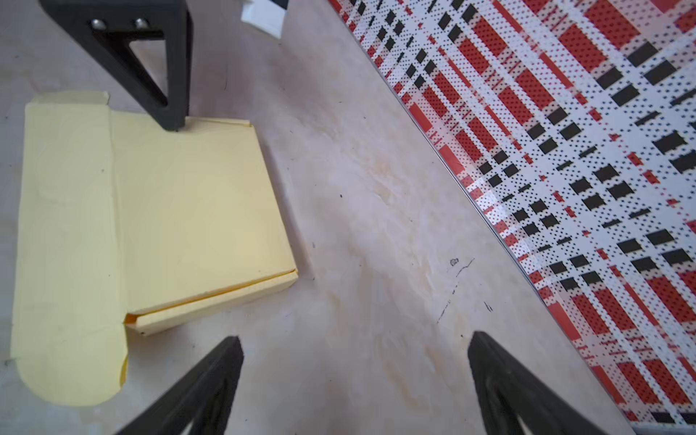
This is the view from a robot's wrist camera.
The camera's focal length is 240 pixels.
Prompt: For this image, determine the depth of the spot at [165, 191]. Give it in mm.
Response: around 169 mm

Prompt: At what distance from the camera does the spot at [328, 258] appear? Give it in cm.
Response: around 26.2 cm

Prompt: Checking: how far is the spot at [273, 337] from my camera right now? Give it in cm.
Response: around 20.3 cm

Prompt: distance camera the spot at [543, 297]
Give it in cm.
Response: around 47.1 cm

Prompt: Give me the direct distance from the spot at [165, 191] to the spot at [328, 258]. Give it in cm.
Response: around 15.2 cm

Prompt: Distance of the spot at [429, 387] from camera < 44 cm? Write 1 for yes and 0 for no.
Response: 1

